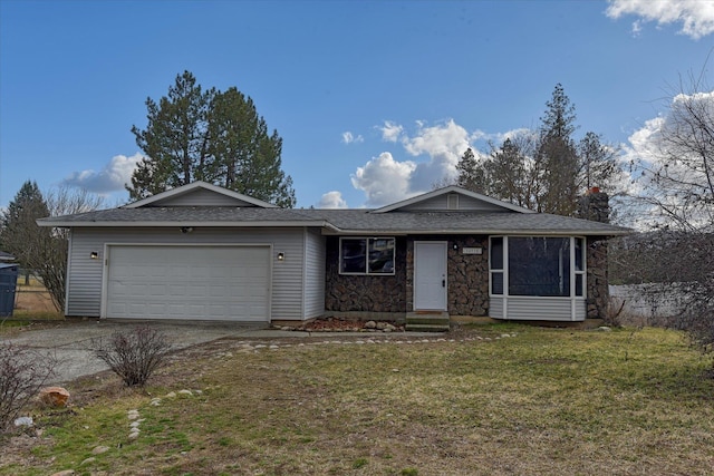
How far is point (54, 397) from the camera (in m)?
4.492
